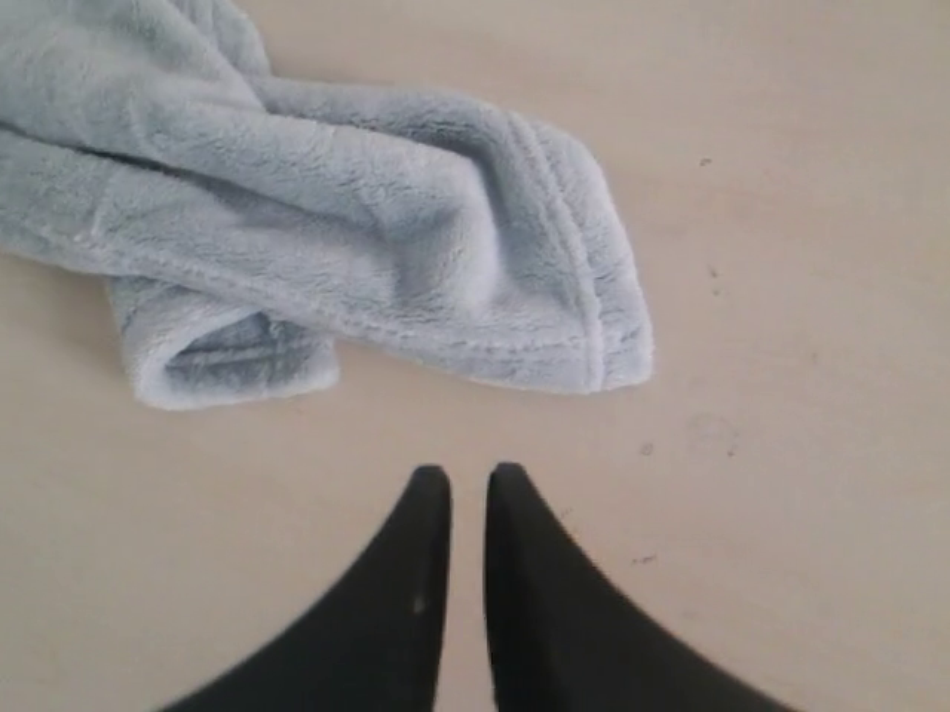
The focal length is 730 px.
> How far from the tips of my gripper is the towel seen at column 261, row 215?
I estimate 0.166 m.
